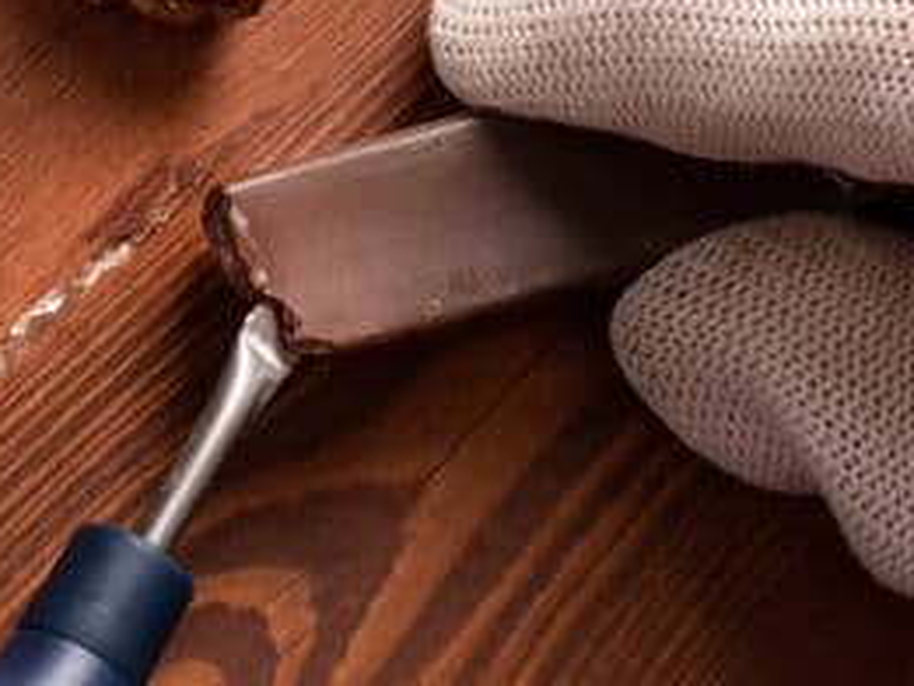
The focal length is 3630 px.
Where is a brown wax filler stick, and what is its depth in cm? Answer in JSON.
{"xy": [474, 225], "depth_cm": 35.2}
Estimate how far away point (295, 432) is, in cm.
35.8
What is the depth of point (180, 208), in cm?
35.8
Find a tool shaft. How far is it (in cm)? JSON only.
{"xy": [222, 425], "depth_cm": 34.7}
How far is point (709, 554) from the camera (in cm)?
36.3
